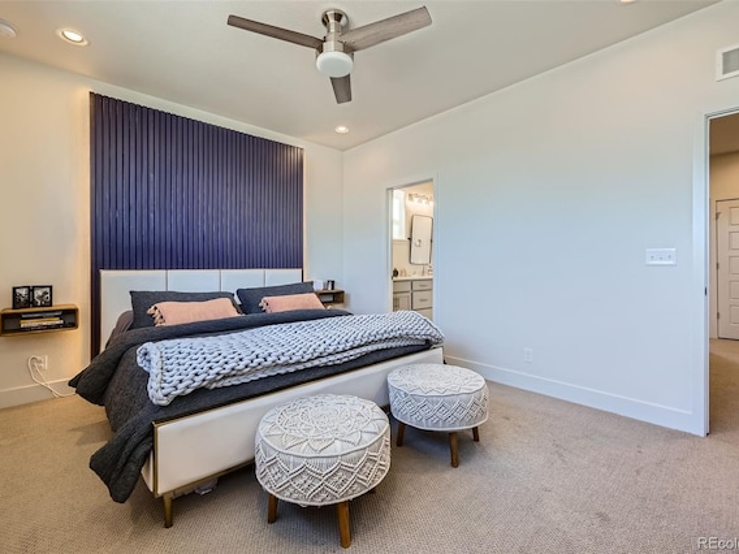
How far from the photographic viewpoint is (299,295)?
3.54 metres

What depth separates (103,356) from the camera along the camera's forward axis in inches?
83.1

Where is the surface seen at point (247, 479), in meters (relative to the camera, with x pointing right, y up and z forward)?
(-0.65, -1.07, 1.83)

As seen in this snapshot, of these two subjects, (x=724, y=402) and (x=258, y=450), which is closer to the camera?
(x=258, y=450)

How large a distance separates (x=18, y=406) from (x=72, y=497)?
176 cm

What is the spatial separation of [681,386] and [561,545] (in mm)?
1718

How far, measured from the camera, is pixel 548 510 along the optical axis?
1.57 metres

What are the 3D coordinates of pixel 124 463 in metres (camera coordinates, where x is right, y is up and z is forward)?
(-0.99, -0.75, 1.38)

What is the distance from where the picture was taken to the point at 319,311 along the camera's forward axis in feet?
10.1

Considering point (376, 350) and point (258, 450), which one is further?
point (376, 350)

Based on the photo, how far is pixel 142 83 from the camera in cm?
314

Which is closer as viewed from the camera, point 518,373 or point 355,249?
point 518,373

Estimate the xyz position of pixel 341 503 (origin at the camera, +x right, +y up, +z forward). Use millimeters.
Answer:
(-112, -900, 1370)

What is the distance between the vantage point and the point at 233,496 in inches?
65.9

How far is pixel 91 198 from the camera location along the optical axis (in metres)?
3.04

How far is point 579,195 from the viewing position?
9.33 feet

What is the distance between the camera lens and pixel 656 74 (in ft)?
8.11

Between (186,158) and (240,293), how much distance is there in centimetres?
149

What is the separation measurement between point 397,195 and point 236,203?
9.22 ft

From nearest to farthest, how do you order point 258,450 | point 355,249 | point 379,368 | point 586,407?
point 258,450 < point 379,368 < point 586,407 < point 355,249

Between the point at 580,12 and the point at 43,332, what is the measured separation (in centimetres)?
460

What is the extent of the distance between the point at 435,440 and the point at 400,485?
0.56 meters

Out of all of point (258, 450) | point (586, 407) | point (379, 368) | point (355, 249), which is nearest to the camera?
point (258, 450)
